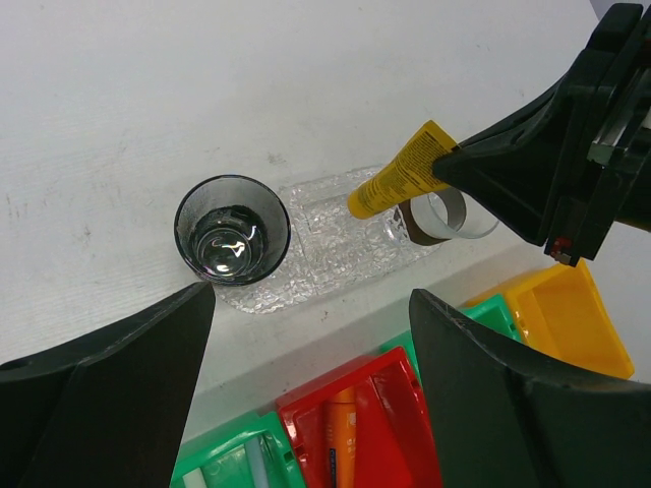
depth excess of point (x=353, y=370) over point (x=598, y=83)	20 cm
deeper of point (x=234, y=83) and point (x=16, y=160)	Point (x=234, y=83)
depth diff point (x=506, y=104) - point (x=596, y=319)	12 cm
point (x=79, y=402) camera depth	7 cm
range point (x=234, y=83) to point (x=353, y=370)	32 cm
est. distance point (x=596, y=319) to point (x=79, y=402)	51 cm
